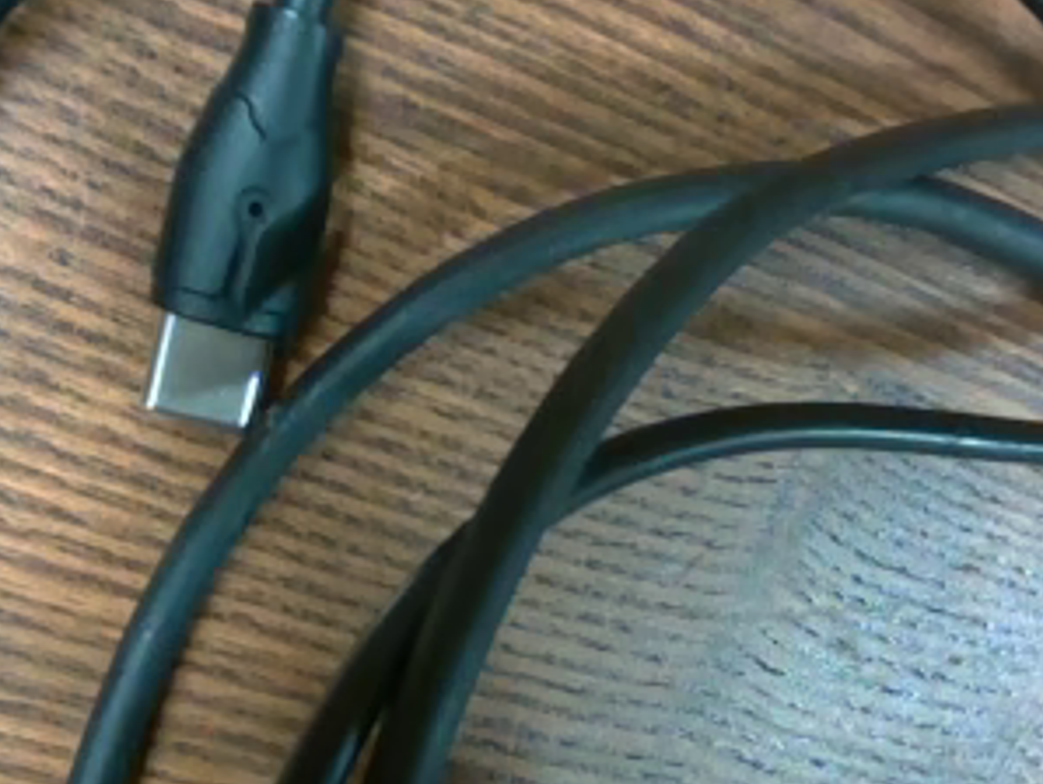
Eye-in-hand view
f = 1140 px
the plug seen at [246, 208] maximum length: 2.8 centimetres
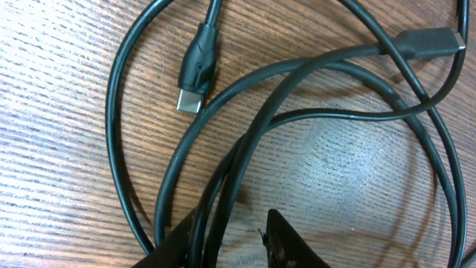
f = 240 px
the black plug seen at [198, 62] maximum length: 2.9 centimetres
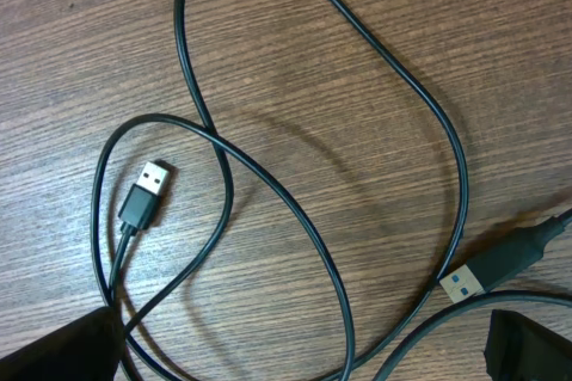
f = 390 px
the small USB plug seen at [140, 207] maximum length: 3.2 centimetres
